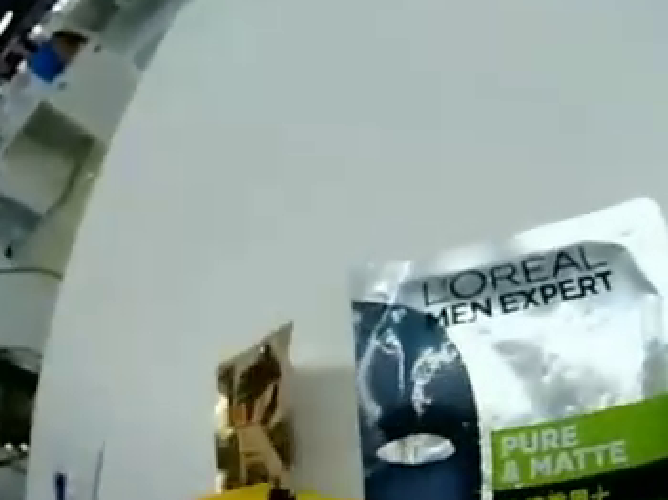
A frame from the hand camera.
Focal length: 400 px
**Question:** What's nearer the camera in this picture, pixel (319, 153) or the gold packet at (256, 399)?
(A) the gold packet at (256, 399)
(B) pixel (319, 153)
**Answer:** (A)

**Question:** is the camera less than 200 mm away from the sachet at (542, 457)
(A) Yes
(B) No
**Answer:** (A)

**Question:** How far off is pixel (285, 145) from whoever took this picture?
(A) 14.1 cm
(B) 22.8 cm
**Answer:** (B)

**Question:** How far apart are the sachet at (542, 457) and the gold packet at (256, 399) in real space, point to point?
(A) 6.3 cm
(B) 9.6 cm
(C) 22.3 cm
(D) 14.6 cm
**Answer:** (B)

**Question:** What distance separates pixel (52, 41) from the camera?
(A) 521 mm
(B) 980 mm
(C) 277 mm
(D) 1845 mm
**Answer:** (D)

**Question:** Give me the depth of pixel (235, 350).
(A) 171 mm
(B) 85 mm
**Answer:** (A)

